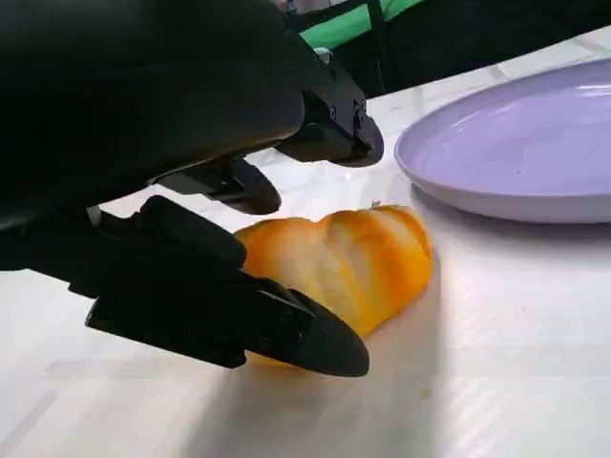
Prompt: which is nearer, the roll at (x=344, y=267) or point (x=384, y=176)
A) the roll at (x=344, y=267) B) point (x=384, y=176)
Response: A) the roll at (x=344, y=267)

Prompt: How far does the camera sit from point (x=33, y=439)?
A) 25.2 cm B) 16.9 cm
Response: B) 16.9 cm

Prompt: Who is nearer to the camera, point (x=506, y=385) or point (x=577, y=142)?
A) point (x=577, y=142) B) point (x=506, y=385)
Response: B) point (x=506, y=385)

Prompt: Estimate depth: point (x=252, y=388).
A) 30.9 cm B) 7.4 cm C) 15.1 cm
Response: C) 15.1 cm

